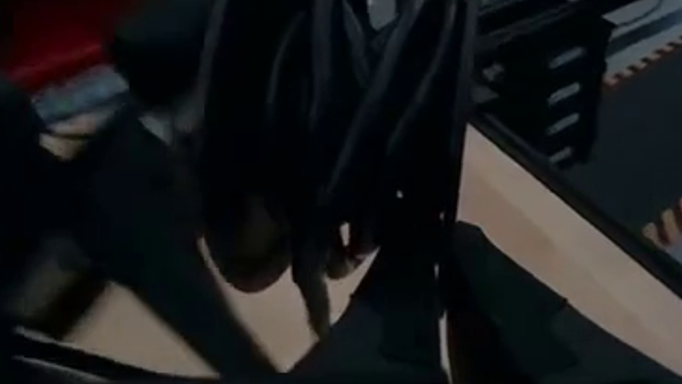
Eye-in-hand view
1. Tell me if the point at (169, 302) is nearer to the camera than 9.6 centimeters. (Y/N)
N
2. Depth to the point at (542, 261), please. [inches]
15.4 inches
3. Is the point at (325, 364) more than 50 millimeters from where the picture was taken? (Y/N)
Y
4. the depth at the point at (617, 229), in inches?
15.5 inches
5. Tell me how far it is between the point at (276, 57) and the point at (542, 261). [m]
0.327 meters
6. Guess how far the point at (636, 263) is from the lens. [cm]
37.5 centimeters
